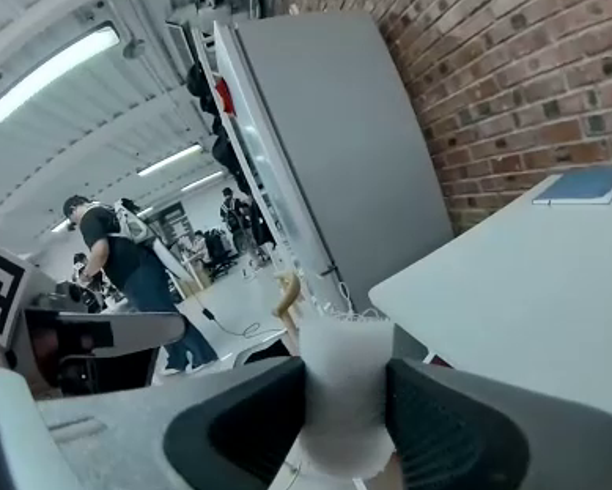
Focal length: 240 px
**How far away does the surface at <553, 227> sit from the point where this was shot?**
23.8 cm

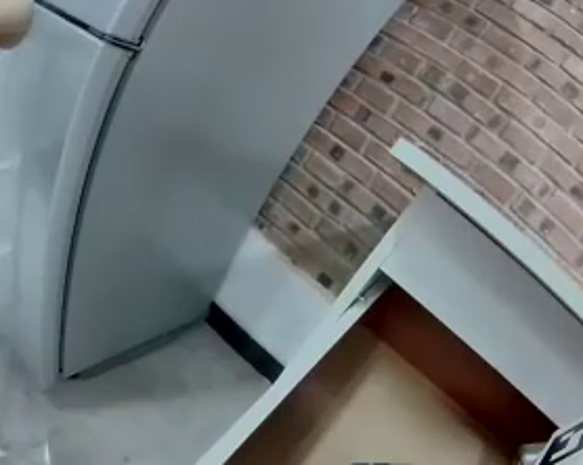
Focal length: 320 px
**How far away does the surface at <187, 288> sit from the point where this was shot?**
84.5 cm

